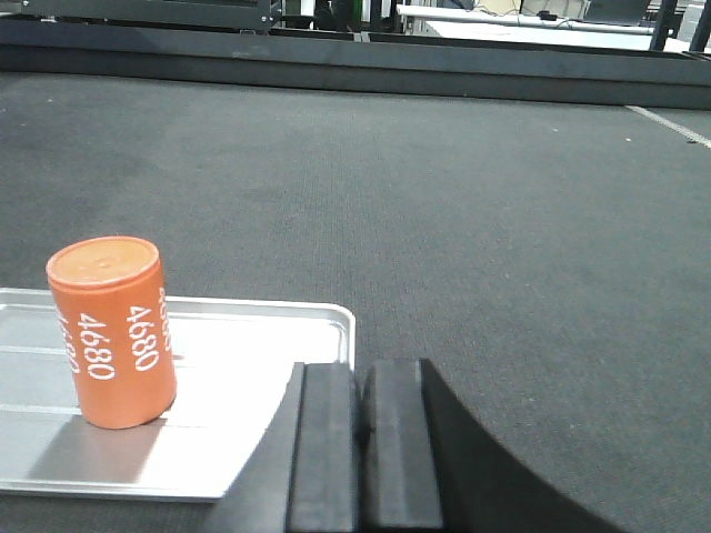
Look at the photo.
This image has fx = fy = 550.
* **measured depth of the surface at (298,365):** 11.0 cm
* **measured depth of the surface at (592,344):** 34.9 cm
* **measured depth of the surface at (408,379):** 10.4 cm
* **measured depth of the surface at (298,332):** 34.0 cm
